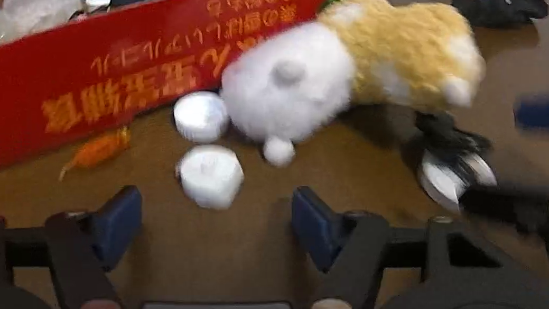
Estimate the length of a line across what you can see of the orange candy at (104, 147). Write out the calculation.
Real span ≈ 4.0 cm
Opposite edges: (61, 168), (131, 135)
Apparent span = sqrt((131 - 61)^2 + (168 - 135)^2) = 77 px
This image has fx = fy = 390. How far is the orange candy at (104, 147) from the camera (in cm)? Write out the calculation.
Distance = focal length * real span / apparent span = 390 * 4.0 / 77 = 20.3 cm
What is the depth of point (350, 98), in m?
0.198
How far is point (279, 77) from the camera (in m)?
0.180
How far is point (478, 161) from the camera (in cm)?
16.8
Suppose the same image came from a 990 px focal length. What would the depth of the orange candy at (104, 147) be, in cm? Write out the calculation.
Distance = focal length * real span / apparent span = 990 * 4.0 / 77 = 51.4 cm
